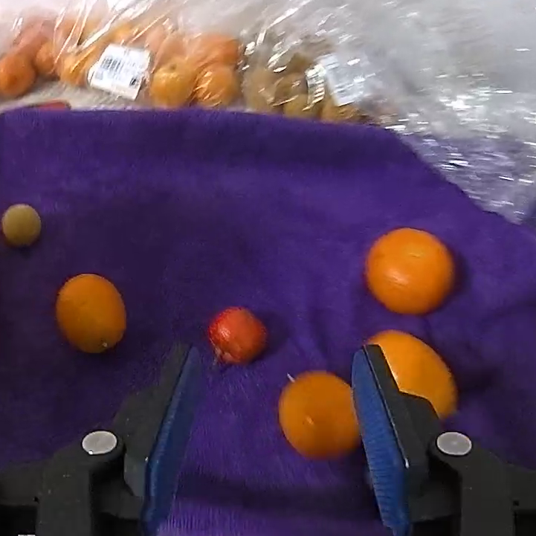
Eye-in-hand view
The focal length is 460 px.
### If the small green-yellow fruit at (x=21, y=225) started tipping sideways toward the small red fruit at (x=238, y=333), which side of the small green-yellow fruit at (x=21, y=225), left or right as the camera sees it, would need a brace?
right

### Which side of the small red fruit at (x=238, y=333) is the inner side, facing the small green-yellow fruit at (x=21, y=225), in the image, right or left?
left

